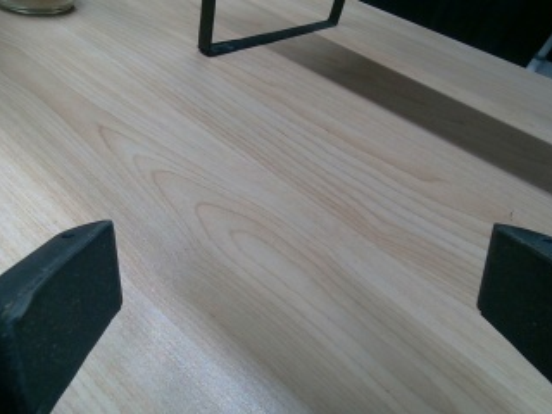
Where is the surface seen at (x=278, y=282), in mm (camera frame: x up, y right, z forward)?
(-47, 1, 236)

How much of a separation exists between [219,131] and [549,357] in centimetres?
30.6

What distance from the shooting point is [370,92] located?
482 millimetres

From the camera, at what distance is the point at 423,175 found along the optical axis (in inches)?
14.33

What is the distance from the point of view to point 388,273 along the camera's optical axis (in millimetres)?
262

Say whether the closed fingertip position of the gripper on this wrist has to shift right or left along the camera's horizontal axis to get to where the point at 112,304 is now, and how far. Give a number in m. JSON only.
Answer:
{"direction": "left", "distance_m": 0.044}

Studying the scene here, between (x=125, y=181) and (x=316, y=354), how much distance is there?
7.08 inches

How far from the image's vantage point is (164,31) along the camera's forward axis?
49.2 cm

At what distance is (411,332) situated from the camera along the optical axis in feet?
0.755

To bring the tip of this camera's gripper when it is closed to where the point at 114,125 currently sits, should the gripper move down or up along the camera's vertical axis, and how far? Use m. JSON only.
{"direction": "up", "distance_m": 0.078}

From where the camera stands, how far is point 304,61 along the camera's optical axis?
51.6 centimetres

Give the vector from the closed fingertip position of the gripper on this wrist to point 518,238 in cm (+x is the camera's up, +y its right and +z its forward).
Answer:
(-0.1, 5.0, -2.5)

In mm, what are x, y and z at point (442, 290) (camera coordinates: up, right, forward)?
(-57, 114, 260)

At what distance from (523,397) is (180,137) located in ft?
0.995

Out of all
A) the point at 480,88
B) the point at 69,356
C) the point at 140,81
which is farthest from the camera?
the point at 480,88

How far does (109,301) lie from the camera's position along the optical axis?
0.281 feet

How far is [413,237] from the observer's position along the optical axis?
294mm

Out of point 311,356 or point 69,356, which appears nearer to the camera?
point 69,356

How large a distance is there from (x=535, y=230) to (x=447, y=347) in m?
0.178

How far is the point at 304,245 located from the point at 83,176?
168 mm

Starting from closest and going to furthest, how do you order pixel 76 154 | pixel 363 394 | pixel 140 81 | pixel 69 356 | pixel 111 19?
pixel 69 356, pixel 363 394, pixel 76 154, pixel 140 81, pixel 111 19

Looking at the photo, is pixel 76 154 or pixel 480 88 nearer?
pixel 76 154

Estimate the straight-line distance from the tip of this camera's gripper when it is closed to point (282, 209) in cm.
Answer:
17.3

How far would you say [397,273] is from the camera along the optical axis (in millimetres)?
263

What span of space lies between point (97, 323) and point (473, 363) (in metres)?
0.221

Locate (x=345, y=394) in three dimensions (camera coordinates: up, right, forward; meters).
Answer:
(-0.096, 0.036, 0.194)

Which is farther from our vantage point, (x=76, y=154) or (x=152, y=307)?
(x=76, y=154)
